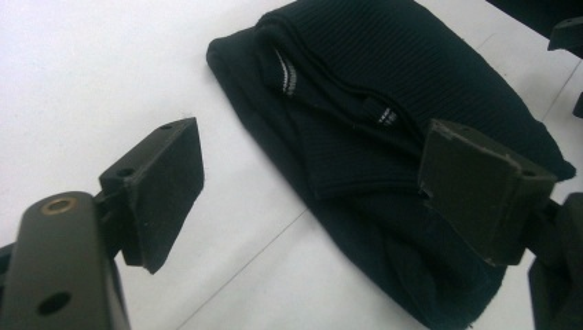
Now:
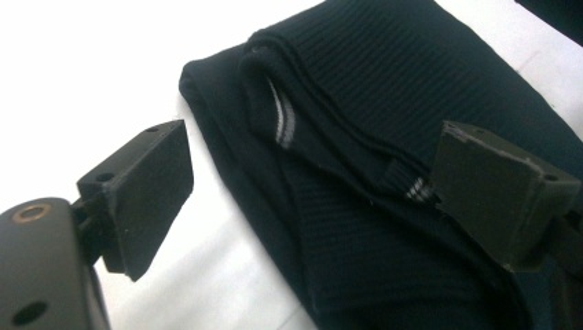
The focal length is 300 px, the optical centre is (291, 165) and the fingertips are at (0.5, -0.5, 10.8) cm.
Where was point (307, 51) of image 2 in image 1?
[303, 26]
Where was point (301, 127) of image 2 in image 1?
[301, 80]
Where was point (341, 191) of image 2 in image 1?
[332, 124]
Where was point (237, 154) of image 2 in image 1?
[254, 102]
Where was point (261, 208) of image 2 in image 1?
[273, 139]
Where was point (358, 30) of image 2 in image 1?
[341, 12]
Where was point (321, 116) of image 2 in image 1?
[315, 72]
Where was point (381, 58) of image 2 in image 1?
[359, 31]
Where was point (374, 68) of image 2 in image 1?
[354, 38]
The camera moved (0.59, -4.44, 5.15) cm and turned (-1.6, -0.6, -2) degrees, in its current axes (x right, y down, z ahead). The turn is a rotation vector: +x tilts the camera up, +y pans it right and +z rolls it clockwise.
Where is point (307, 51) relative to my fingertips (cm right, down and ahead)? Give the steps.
In image 1: (303, 26)
Lens distortion: small
With the camera's turn undone = (303, 26) rotated by (1.6, 0.6, 2) degrees = (311, 16)
Parallax in y = 16 − 51 = -35 px
Pixels from centre = 16 − 165 = -149 px
Depth = (focal length × move down − pixels from centre × move ahead) ÷ parallax = (300 × (-4.44) − (-149) × 5.15) ÷ (-35) = (-1332 − (-767.35)) ÷ (-35) = -564.65 ÷ (-35) = 16.1 cm
Right of the camera = (x − centre x) × depth ÷ focal length = (307 − 291) × 16.1 ÷ 300 = 0.9 cm
Down from the camera = (y − centre y) × depth ÷ focal length = (51 − 165) × 16.1 ÷ 300 = -6.1 cm
From the fingertips = (right, down, depth) − fingertips = (0.9, -6.1, 16.1) − (0.5, -0.5, 10.8) = (0.4, -5.6, 5.3) cm
Would the fingertips close on that exact spot? no
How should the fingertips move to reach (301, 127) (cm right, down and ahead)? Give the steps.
In image 1: (301, 80)
Lens distortion: small
With the camera's turn undone = (301, 80) rotated by (1.6, 0.6, 2) degrees = (307, 71)
Parallax in y = 71 − 127 = -56 px
Pixels from centre = 71 − 165 = -94 px
Depth = (focal length × move down − pixels from centre × move ahead) ÷ parallax = (300 × (-4.44) − (-94) × 5.15) ÷ (-56) = (-1332 − (-484.1)) ÷ (-56) = -847.9 ÷ (-56) = 15.1 cm
Right of the camera = (x − centre x) × depth ÷ focal length = (301 − 291) × 15.1 ÷ 300 = 0.5 cm
Down from the camera = (y − centre y) × depth ÷ focal length = (127 − 165) × 15.1 ÷ 300 = -1.9 cm
From the fingertips = (right, down, depth) − fingertips = (0.5, -1.9, 15.1) − (0.5, -0.5, 10.8) = (0.0, -1.4, 4.3) cm
Would the fingertips close on that exact spot? no
